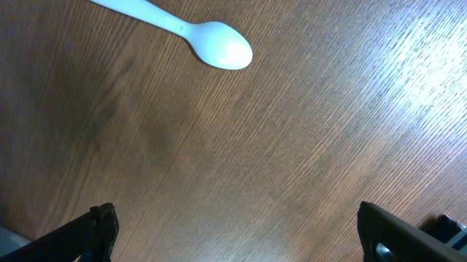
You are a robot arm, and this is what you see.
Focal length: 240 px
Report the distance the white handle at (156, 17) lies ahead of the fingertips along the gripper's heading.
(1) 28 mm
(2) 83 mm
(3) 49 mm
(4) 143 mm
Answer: (4)
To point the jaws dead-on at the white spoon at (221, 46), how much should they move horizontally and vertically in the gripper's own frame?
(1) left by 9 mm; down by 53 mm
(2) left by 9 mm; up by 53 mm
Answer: (2)
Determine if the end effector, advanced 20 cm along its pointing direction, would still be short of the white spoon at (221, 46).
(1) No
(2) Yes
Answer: (1)
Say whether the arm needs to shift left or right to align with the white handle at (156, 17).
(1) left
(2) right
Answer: (1)
